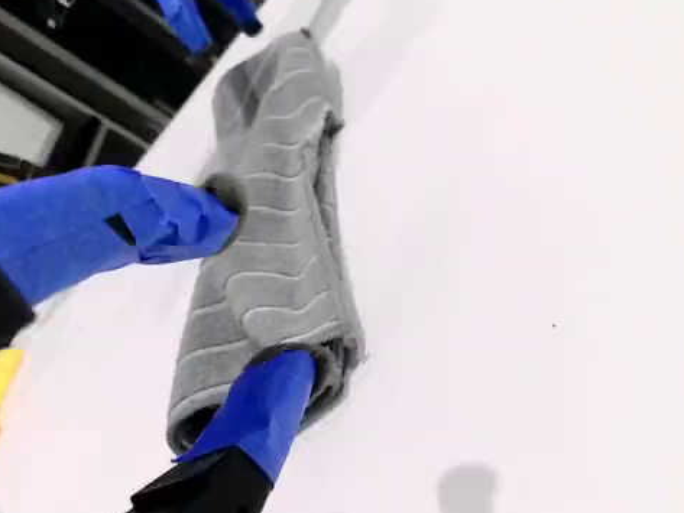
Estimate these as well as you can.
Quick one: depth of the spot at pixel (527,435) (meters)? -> 0.171
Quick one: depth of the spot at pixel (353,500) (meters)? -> 0.205
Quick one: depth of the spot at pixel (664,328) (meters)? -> 0.158
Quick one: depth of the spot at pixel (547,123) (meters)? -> 0.235
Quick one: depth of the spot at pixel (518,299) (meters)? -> 0.201
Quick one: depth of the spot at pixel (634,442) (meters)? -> 0.149
